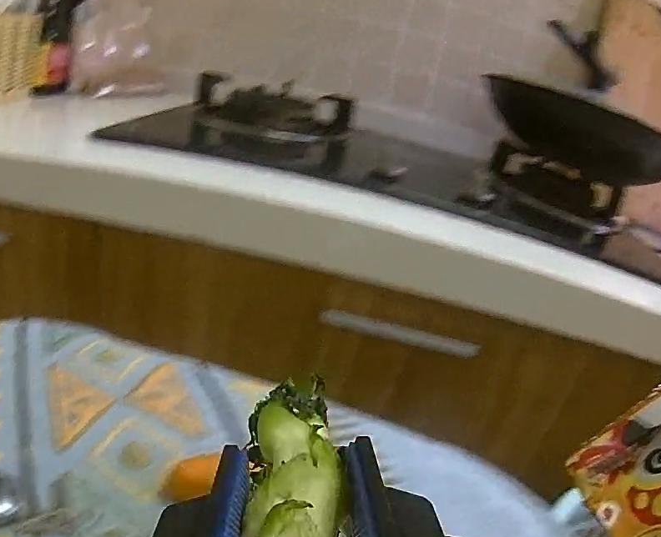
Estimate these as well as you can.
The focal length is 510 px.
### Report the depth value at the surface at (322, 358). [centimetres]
Around 48.1 centimetres.

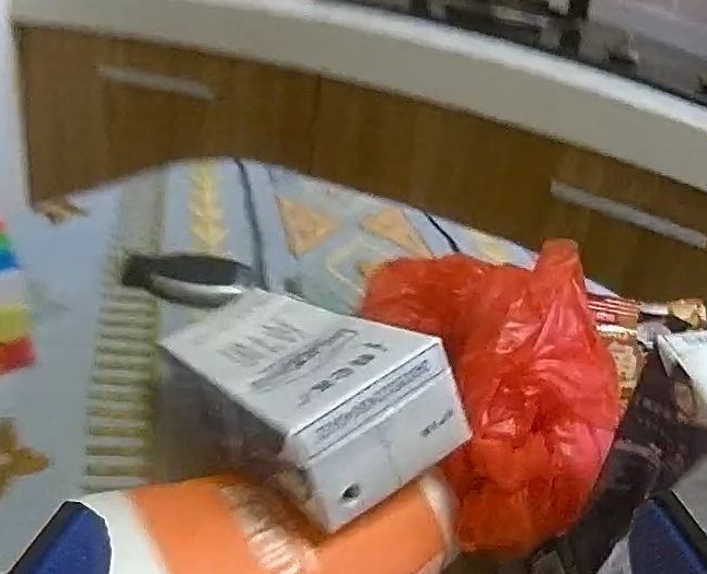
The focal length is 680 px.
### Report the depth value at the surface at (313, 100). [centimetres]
Around 59.9 centimetres.

